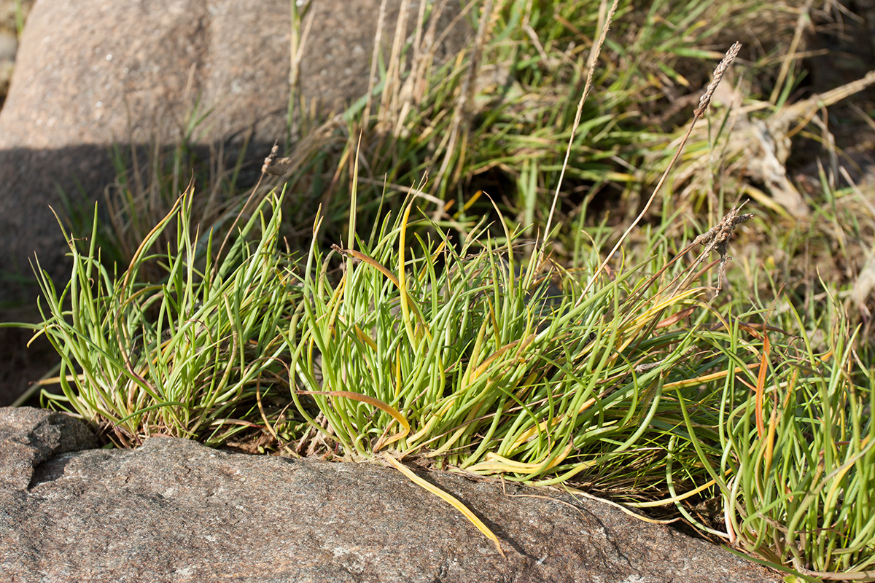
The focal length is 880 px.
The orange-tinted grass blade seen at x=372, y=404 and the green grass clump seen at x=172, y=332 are 4.6 in apart.
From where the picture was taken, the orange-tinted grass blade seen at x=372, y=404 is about 13.8 in away.
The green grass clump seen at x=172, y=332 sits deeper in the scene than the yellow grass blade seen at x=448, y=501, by 2.1 in.
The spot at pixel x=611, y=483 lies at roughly 15.8 in from the camera.
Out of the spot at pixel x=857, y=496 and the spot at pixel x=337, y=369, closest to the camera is the spot at pixel x=857, y=496.
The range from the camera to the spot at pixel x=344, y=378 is 15.6 in.
